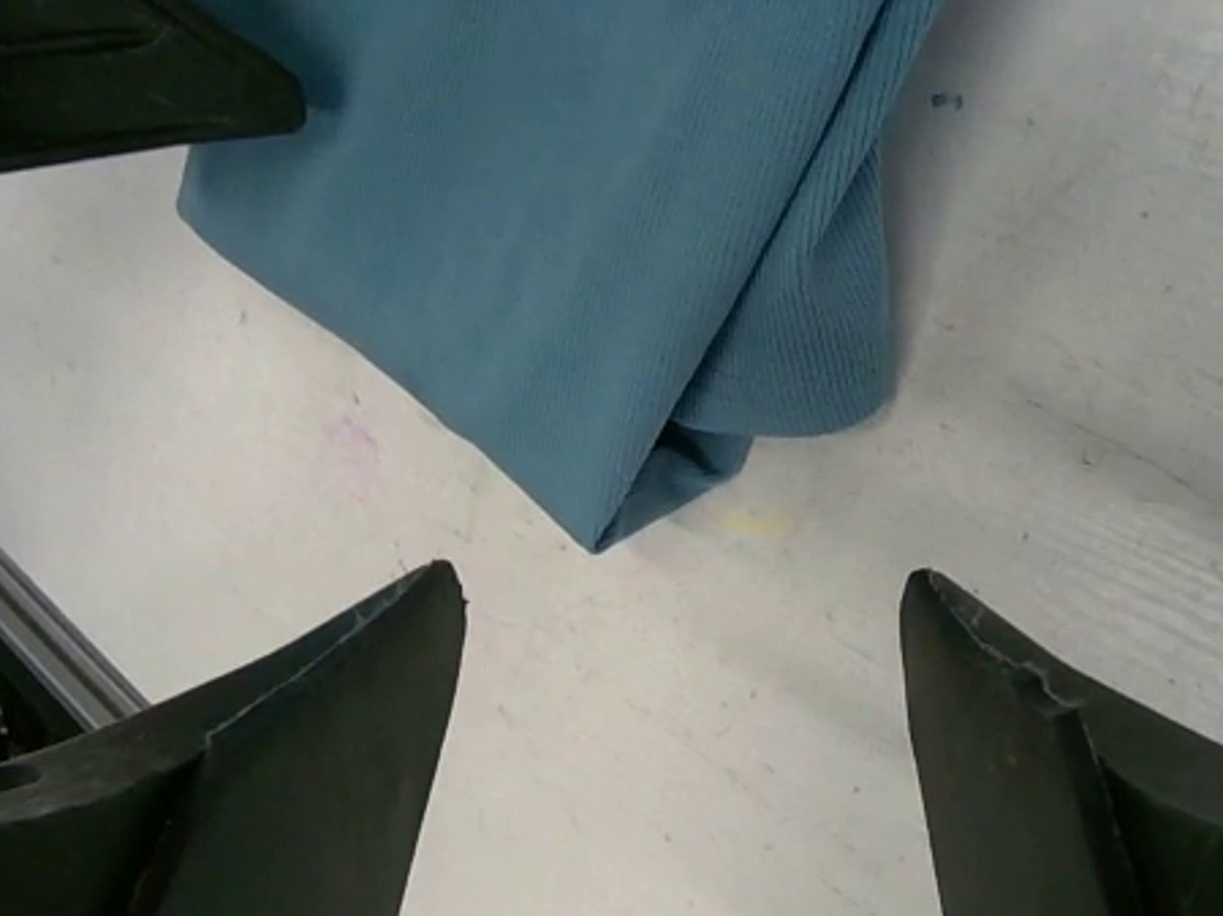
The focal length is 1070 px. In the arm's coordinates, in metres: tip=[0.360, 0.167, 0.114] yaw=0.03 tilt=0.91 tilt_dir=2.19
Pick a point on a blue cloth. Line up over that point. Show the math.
Blue cloth: at (599, 44)
Going straight down, the gripper lands at: (963, 490)
Gap right in the image ≈ -0.076 m
Gap up in the image ≈ 0.094 m
Image right, in the arm's axes = (cos(yaw), sin(yaw)) = (cos(0.03), sin(0.03)) = (1.000, 0.030)
Image up, in the arm's axes = (-sin(yaw), cos(yaw)) = (-0.030, 1.000)
Move = gap right × image right + gap up × image up = -0.076 × (1.000, 0.030) + 0.094 × (-0.030, 1.000) = (-0.079, 0.092) m
Target = tip + move = (0.360, 0.167) + (-0.079, 0.092) = (0.281, 0.259) m
Length of the move = √((-0.079)² + 0.092²) = 0.121 m
Lined up before moving (within 0.02 m)? 0.121 ≥ 0.02, so no
